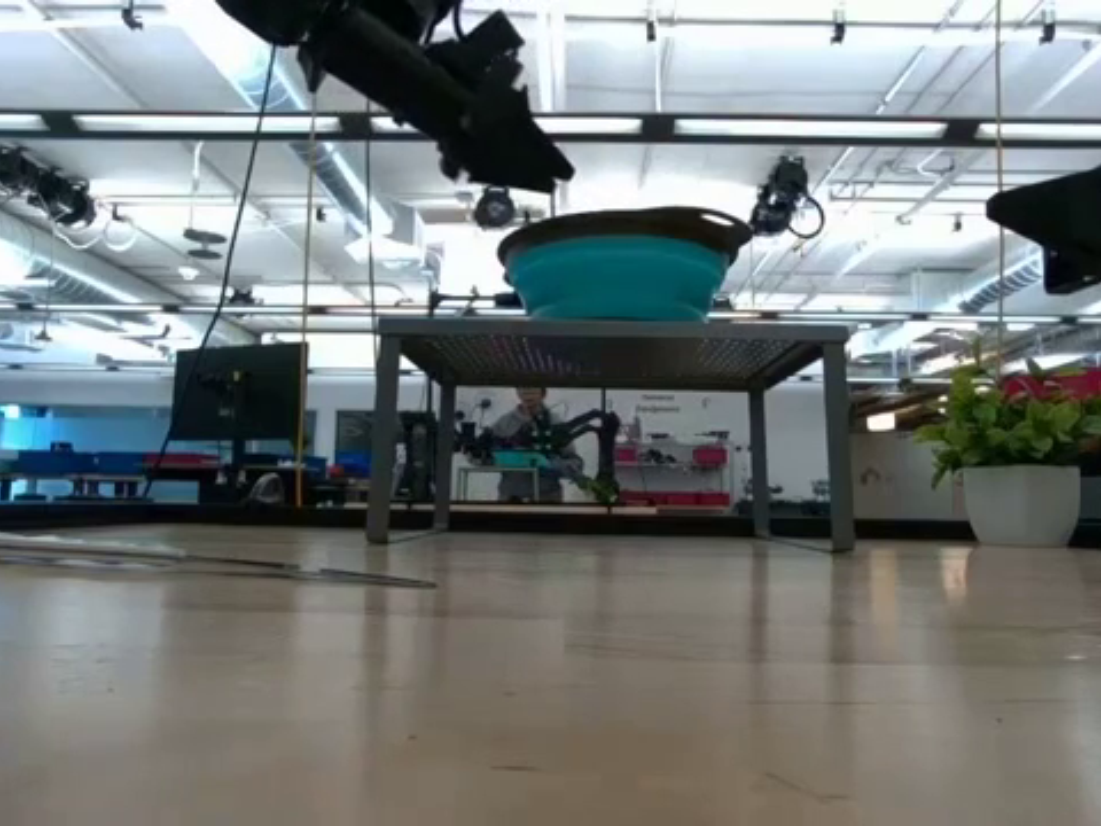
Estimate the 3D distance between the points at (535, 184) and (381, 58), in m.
0.163
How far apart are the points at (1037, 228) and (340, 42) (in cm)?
48.3
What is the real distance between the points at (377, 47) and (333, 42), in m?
0.032
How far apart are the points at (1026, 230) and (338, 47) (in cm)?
48.1
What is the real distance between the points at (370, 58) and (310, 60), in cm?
4.4
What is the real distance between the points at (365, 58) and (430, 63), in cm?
4.8
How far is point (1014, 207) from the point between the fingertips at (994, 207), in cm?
1.0
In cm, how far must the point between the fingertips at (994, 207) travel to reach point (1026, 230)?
2.1
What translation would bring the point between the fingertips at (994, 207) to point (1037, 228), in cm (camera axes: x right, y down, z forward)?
1.9, 1.3, -0.7
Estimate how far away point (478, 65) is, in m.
0.592
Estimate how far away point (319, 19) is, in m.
0.606
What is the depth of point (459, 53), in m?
0.587
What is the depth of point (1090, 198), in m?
0.378
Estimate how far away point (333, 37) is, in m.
0.559
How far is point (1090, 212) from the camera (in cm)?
37.7
